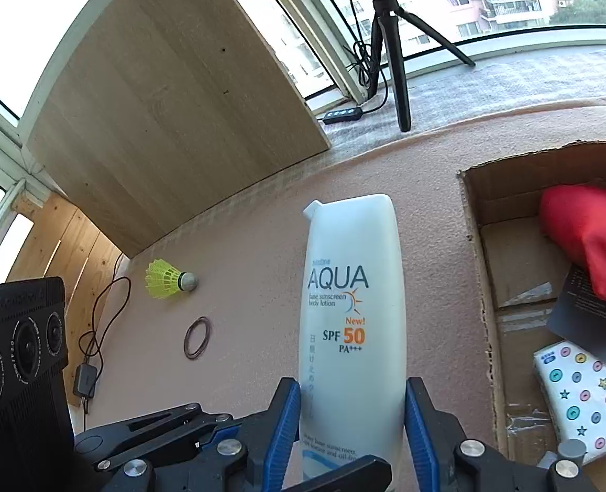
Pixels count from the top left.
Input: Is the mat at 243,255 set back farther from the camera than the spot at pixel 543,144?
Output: yes
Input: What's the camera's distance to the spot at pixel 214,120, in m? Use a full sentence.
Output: From where the picture was taken, the spot at pixel 214,120 is about 0.444 m away.
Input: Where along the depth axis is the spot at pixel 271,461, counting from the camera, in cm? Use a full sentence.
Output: The spot at pixel 271,461 sits 6.6 cm from the camera.
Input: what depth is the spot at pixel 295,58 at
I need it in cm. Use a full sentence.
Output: The spot at pixel 295,58 is at a depth of 51.7 cm.
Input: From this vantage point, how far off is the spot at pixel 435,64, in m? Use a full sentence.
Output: Along the camera's viewing axis, the spot at pixel 435,64 is 0.430 m out.
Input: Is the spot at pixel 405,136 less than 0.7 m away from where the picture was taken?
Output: yes
